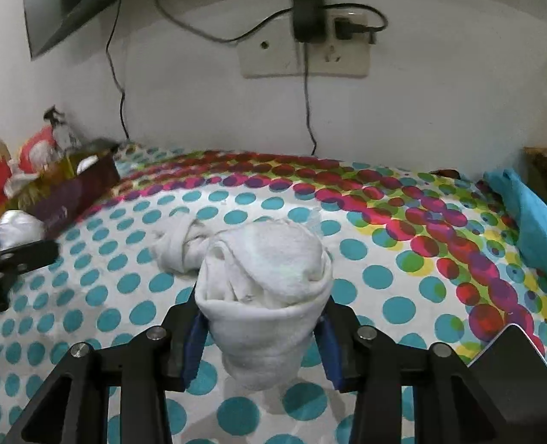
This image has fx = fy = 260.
how far away is the spot at (198,335) from the camera in this shot
Report lengths in m. Leave out the unit.
0.082
how far away is the spot at (342,275) from the camera in this shot
Report lengths in m. Leave out the unit.
0.193
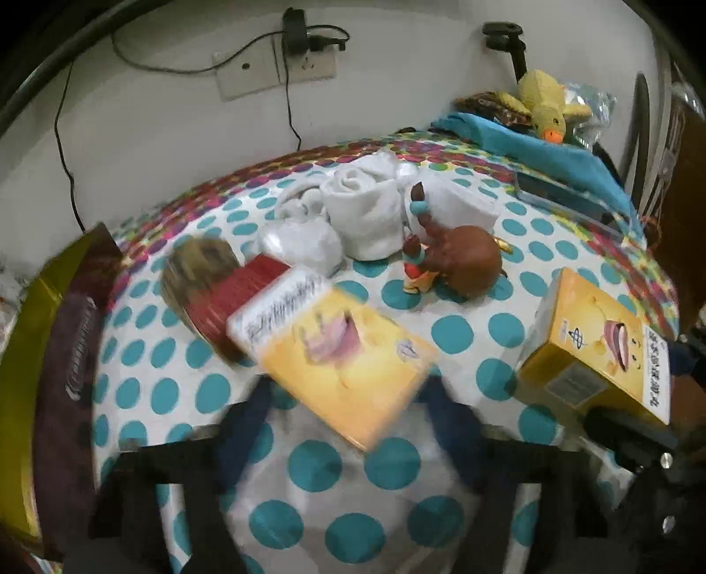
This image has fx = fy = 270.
how far away is the spot at (261,110) from the camera in this shot
Report lengths in m. Leave out the unit.
0.304
how far away is the spot at (357,247) from the camera in this shot
Report lengths in m. Leave out the unit.
0.175
